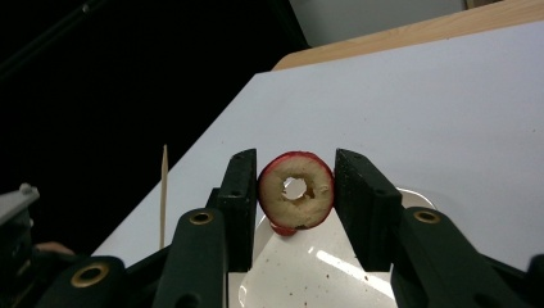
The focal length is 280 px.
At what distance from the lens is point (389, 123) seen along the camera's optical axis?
29.0cm

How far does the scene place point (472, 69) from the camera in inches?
10.77

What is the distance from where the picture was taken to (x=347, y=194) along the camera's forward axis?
0.086 m

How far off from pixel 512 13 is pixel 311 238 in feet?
1.090

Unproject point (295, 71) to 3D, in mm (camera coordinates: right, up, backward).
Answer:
(46, 156, -529)

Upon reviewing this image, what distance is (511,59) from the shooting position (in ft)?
0.838

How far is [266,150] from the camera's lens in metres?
0.396

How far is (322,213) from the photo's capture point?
0.275 feet

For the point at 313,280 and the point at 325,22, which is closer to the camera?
the point at 313,280

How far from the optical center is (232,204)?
70mm

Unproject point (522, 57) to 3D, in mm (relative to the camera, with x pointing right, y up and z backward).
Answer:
(227, 87, -250)

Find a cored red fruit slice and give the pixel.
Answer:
[295,191]

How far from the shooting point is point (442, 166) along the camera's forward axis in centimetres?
22.4

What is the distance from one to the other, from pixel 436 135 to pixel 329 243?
135 mm

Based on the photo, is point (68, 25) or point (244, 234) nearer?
point (244, 234)

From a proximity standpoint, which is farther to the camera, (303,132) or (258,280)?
(303,132)

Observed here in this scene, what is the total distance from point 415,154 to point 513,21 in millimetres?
204

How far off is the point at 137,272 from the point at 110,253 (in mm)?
487
